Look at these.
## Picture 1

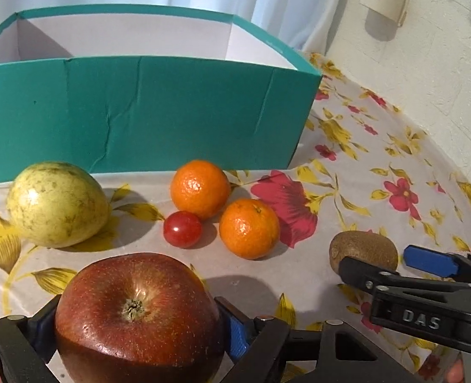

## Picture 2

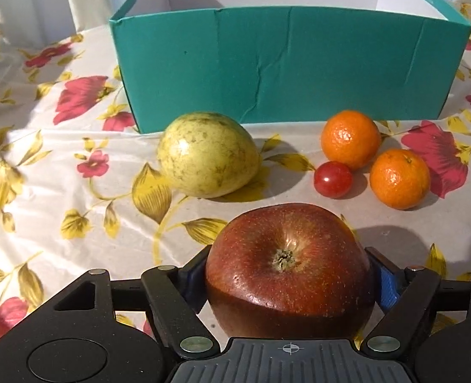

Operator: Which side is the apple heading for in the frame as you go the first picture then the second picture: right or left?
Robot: Right.
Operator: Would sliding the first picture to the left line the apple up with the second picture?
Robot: No.
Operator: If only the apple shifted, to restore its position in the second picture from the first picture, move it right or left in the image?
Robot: Right.
